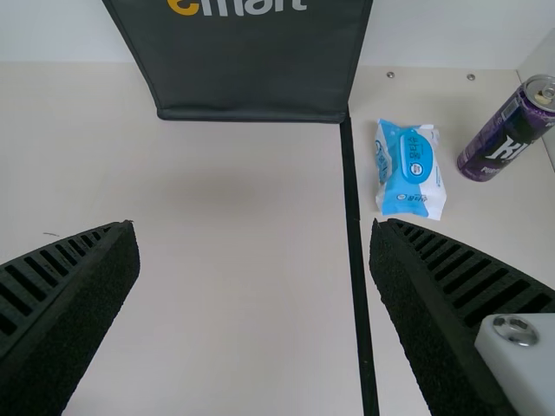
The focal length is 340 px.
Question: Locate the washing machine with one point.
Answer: Not in the image

Question: How much distance separates the camera from the surface at (3,285) in centimetres?
Answer: 7.7

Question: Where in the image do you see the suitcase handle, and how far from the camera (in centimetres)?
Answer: Suitcase handle not found

Question: Give me the depth of the purple metal can. Measure in centimetres.
Answer: 40.4

Question: At what distance from the camera does the surface at (83,34) appear in centimetres?
Answer: 53.7

